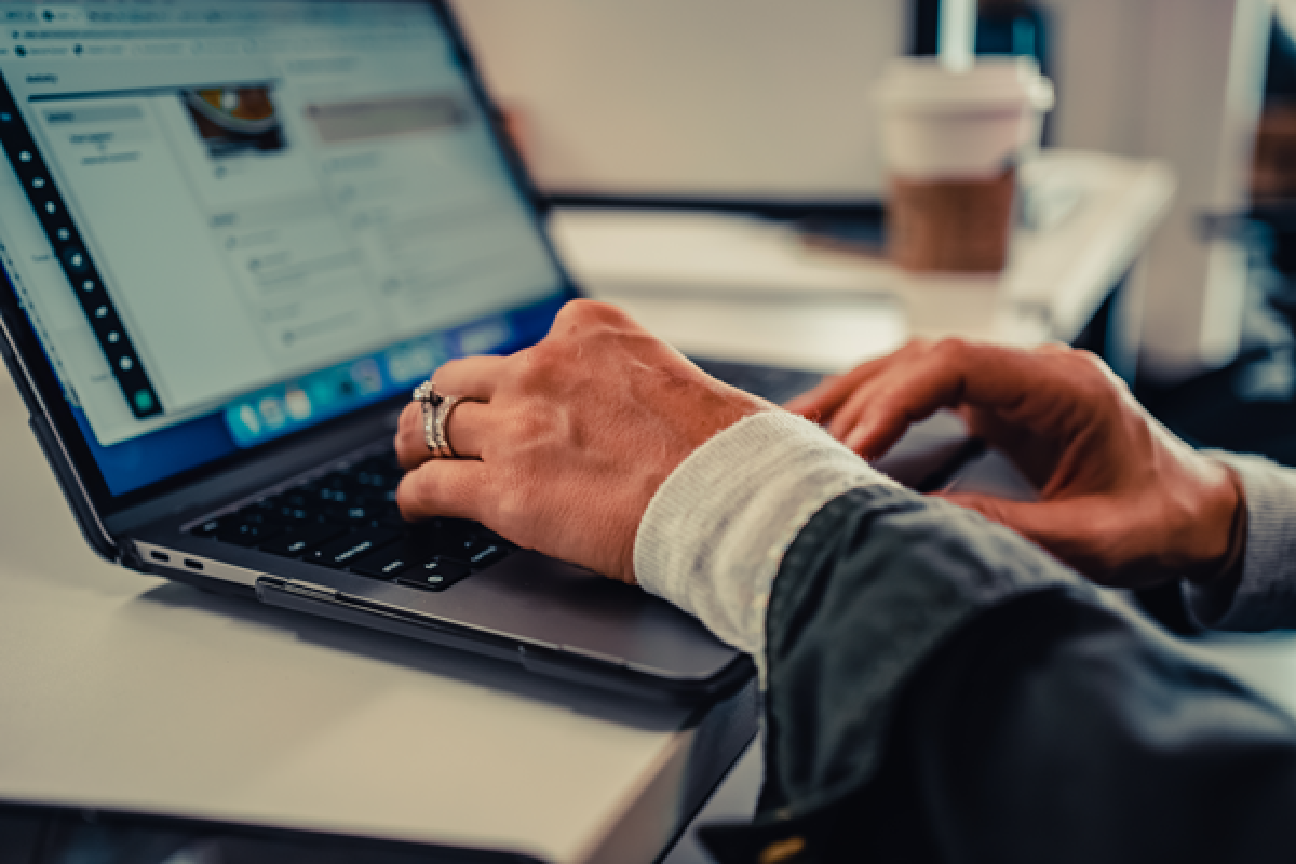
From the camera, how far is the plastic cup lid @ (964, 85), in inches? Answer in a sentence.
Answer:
The camera is separated from the plastic cup lid @ (964, 85) by 26.4 inches.
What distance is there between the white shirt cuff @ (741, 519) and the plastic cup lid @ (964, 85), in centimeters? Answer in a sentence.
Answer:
The Euclidean distance from the white shirt cuff @ (741, 519) to the plastic cup lid @ (964, 85) measures 37.6 centimeters.
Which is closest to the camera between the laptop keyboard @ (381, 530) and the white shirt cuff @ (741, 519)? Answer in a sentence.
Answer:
Of the two, the laptop keyboard @ (381, 530) and the white shirt cuff @ (741, 519), the one nearest the camera is the white shirt cuff.
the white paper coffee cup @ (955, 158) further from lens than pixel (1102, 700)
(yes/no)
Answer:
yes
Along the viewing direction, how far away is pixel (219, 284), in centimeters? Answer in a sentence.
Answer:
The estimated depth of pixel (219, 284) from the camera is 52.1 centimeters.
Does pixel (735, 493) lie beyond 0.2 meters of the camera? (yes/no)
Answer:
yes
